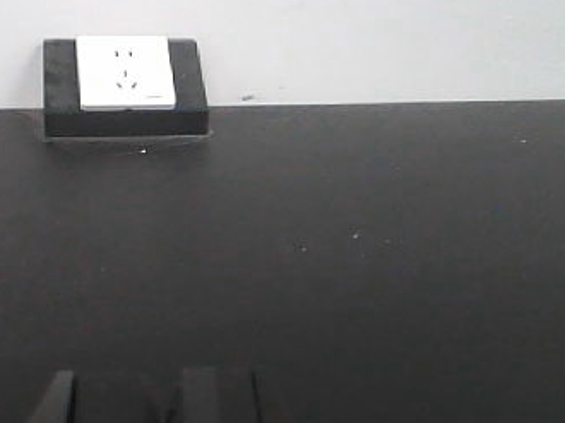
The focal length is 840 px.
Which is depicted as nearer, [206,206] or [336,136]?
[206,206]

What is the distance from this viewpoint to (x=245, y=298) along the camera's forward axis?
0.502 m

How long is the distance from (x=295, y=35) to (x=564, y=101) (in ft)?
1.033

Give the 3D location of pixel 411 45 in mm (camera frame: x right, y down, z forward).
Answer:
(129, -169, 891)

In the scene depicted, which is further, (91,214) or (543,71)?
(543,71)

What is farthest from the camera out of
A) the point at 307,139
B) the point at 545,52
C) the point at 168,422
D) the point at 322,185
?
the point at 545,52

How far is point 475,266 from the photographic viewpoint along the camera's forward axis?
57.1 cm

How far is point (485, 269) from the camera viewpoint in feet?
1.869

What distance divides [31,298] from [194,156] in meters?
0.270

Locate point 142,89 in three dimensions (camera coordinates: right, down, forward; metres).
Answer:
(-0.125, -0.110, 0.753)

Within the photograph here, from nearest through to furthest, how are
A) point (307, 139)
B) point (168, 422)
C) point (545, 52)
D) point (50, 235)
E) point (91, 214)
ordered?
1. point (168, 422)
2. point (50, 235)
3. point (91, 214)
4. point (307, 139)
5. point (545, 52)

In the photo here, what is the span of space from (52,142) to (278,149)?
19.9 centimetres

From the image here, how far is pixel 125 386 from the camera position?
0.110m

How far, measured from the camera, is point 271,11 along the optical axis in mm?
834

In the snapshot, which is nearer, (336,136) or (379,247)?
(379,247)

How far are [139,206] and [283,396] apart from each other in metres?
0.242

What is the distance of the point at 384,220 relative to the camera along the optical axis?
627 millimetres

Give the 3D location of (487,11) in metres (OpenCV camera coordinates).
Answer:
(0.203, -0.202, 0.897)

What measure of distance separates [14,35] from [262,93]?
0.834 ft

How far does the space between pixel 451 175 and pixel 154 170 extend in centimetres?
24.4

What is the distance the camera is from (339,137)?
0.793 meters

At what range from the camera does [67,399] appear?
0.107 metres

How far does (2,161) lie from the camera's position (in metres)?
0.668
